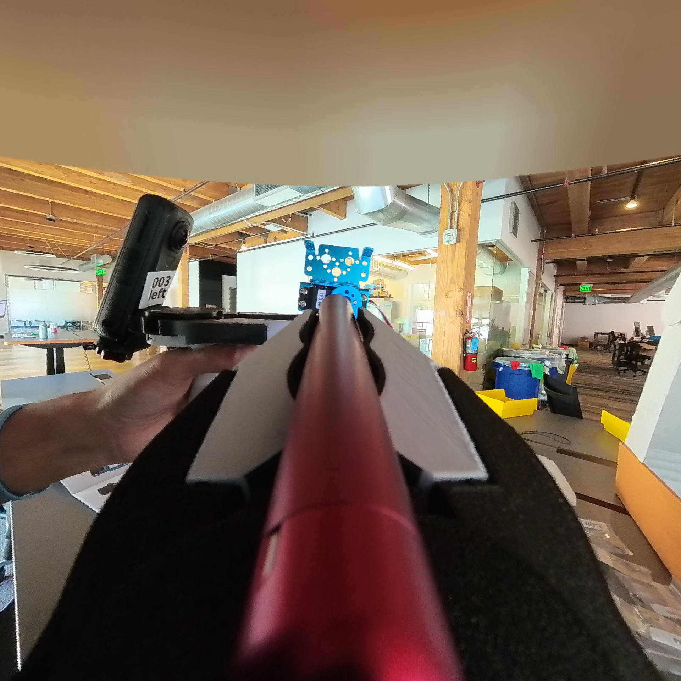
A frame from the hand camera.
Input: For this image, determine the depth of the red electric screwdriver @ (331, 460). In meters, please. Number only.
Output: 0.049
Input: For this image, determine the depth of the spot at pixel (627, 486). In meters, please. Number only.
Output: 0.426
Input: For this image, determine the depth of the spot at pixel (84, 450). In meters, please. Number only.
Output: 0.208
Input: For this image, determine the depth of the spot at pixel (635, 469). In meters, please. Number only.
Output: 0.405
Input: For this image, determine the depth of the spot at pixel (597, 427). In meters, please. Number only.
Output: 1.498
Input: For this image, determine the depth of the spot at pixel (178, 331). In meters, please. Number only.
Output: 0.193
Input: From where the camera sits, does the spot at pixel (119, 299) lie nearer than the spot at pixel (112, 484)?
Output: yes
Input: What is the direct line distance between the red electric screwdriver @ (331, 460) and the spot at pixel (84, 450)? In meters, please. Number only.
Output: 0.251
